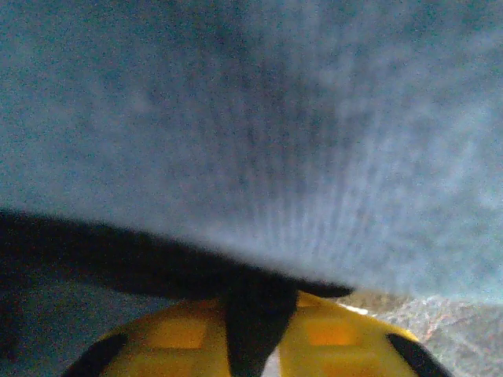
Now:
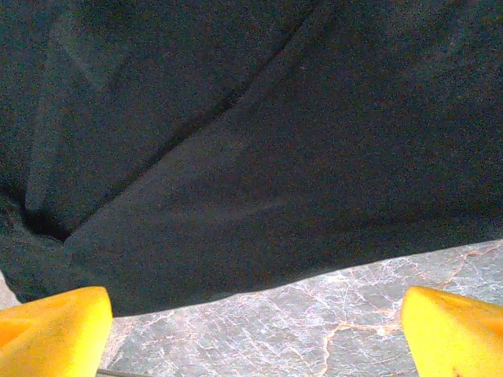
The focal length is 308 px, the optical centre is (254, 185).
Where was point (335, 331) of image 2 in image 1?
out of view
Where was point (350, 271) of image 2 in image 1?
out of view
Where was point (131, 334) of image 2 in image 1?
out of view
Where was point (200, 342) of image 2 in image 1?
out of view
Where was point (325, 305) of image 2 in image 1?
out of view
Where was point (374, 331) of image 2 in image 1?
out of view
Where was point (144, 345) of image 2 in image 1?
out of view
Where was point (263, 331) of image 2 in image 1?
out of view
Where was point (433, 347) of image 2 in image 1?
on the gripper
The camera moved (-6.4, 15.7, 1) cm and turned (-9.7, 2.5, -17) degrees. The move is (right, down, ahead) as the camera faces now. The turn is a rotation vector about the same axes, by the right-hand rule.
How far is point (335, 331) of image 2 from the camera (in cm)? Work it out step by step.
In image 1: out of view, so can't triangulate
Depth by eye ≈ 21.7 cm
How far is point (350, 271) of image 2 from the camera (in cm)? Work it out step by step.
In image 1: out of view, so can't triangulate
Depth by eye ≈ 19.1 cm
